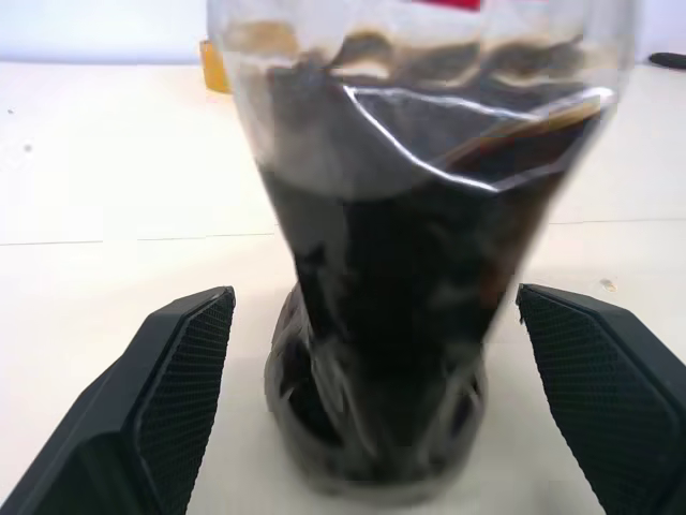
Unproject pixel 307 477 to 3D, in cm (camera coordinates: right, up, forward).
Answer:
(-0.8, -4.8, 9.1)

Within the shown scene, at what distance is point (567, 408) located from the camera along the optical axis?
0.081 meters

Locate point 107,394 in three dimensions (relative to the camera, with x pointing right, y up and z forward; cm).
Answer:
(-3.4, -2.0, 6.1)

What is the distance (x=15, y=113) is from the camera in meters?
0.333

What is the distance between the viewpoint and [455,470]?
0.297ft

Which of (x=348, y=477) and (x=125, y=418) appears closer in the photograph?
(x=125, y=418)

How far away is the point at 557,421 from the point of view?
0.085m

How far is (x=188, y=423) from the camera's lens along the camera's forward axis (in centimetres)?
7.2

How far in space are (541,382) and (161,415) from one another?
0.077 m

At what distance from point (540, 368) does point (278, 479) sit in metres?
0.062

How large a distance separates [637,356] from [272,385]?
0.227 feet

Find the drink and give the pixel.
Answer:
(396,322)

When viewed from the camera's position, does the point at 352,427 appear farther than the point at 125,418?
Yes

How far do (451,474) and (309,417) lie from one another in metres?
0.034

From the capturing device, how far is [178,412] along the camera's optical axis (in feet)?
0.226

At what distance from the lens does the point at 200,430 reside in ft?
0.252

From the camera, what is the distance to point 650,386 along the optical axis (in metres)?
0.062
